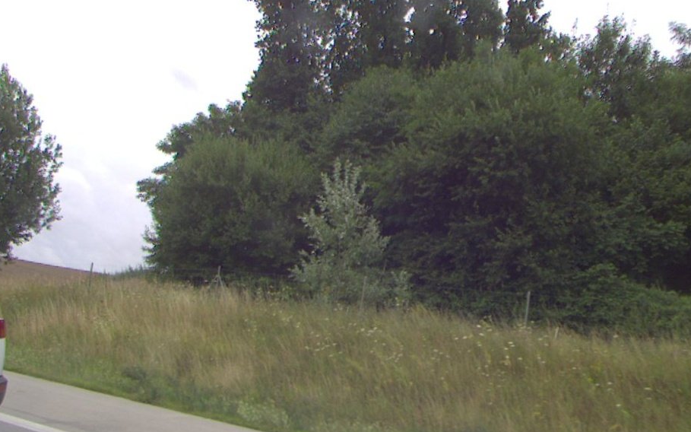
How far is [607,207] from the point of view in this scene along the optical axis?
29.5 m

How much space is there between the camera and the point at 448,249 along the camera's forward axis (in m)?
30.0

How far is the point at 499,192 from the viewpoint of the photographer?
92.1 feet

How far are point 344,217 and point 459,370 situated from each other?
34.4 ft

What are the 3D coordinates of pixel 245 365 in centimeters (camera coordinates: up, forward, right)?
(-316, 1638, -221)

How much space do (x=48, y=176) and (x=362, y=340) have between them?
2508 cm

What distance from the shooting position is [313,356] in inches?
643

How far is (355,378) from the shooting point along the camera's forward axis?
1527 cm

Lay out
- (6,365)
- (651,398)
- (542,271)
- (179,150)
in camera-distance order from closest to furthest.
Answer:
1. (6,365)
2. (651,398)
3. (542,271)
4. (179,150)

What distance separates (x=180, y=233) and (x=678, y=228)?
72.9 ft

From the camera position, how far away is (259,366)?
53.9 feet

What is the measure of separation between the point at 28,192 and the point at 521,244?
23059mm

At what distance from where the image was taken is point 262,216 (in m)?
35.5

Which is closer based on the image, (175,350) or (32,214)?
(175,350)

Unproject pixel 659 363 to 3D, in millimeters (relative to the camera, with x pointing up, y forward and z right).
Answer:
(-2592, 13382, 5783)

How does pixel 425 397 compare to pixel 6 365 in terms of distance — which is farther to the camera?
pixel 425 397

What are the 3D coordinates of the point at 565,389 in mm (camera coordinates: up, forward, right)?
(-3052, 13458, 4088)

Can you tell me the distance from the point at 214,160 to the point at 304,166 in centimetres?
653

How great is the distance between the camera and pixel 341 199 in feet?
80.9

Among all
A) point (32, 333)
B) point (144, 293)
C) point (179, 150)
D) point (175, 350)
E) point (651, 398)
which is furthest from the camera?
point (179, 150)

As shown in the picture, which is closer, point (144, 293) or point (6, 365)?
point (6, 365)

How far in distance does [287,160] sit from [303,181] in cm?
195

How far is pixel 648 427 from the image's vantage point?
480 inches
